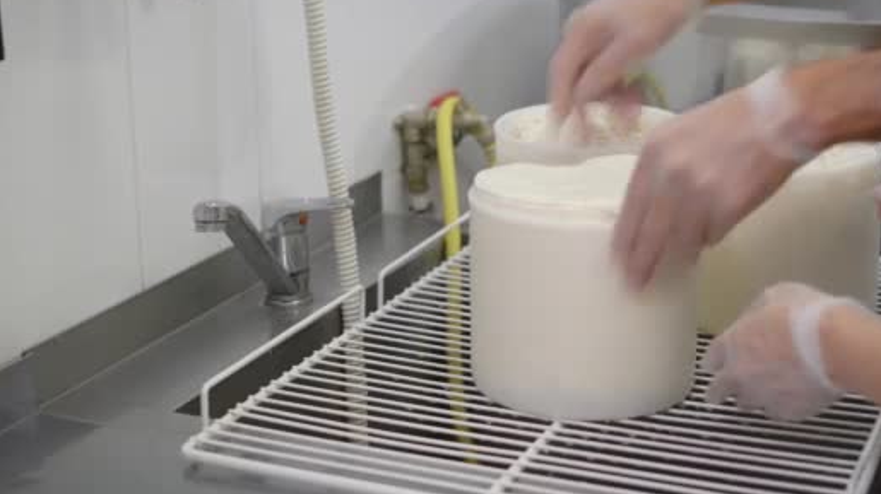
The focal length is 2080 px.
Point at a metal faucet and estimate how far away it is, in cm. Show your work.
Pixel: (272, 243)
Edges: (202, 202), (308, 267)
Apparent size = sqrt((308 - 202)**2 + (267 - 202)**2) = 124 px
True size ~ 12.9 cm
Distance from the camera = focal length * true size / apparent size = 2080 * 12.9 / 124 = 216.4 cm
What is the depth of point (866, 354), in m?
1.56
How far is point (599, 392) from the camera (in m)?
1.77
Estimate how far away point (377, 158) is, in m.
2.45
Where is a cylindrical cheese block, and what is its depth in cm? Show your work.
Pixel: (572, 299)
Edges: (507, 166), (626, 416)
Apparent size = sqrt((626 - 507)**2 + (416 - 166)**2) = 277 px
True size ~ 23.6 cm
Distance from the camera = focal length * true size / apparent size = 2080 * 23.6 / 277 = 177.2 cm
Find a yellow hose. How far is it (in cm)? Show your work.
Pixel: (454, 250)
Edges: (443, 99), (471, 462)
Apparent size = sqrt((471 - 443)**2 + (462 - 99)**2) = 364 px
True size ~ 41.7 cm
Distance from the camera = focal length * true size / apparent size = 2080 * 41.7 / 364 = 238.3 cm
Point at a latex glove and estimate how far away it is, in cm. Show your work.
Pixel: (707, 176)
Edges: (620, 262), (789, 93)
Apparent size = sqrt((789 - 620)**2 + (262 - 93)**2) = 239 px
True size ~ 19.4 cm
Distance from the camera = focal length * true size / apparent size = 2080 * 19.4 / 239 = 168.8 cm
